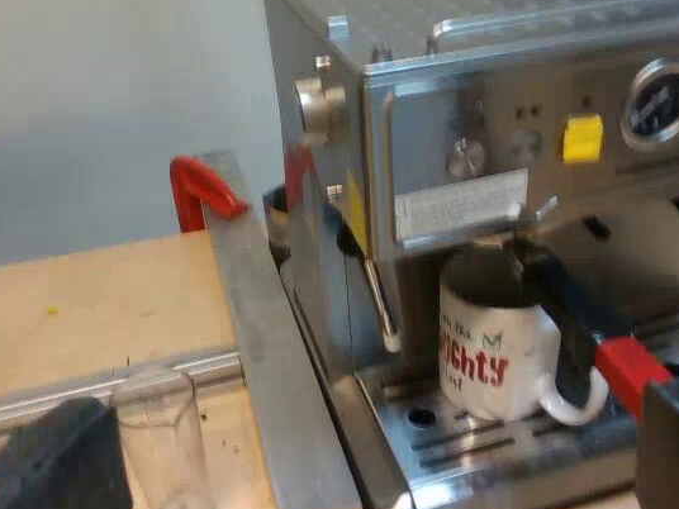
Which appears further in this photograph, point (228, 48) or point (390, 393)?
point (228, 48)

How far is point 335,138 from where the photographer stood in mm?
393

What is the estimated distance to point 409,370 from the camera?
0.553 m

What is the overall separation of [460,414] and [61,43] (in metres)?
0.787

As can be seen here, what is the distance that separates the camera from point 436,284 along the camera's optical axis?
0.531 meters

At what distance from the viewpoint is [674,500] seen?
0.344 feet

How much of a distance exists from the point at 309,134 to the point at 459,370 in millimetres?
190

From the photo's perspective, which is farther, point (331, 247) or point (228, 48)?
point (228, 48)

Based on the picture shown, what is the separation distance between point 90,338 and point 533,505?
41.5 cm

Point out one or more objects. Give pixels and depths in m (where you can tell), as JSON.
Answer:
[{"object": "steel espresso machine", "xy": [504, 103], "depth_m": 0.348}, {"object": "white mug", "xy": [494, 358], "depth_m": 0.477}, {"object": "red clamp", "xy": [200, 191], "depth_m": 0.801}, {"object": "clear measuring glass", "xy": [169, 451]}, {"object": "aluminium bar", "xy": [270, 343], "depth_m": 0.600}]

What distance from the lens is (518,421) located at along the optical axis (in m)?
0.504

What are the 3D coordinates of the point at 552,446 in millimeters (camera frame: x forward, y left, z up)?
(485, -136, -122)

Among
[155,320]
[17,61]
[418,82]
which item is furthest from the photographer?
[17,61]

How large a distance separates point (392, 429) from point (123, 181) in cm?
76.0

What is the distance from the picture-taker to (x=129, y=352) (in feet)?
2.218

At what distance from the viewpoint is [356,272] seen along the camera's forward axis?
514mm

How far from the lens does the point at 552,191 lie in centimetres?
38.3

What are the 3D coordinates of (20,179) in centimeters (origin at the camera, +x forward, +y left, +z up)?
(109.9, 44.4, 10.5)
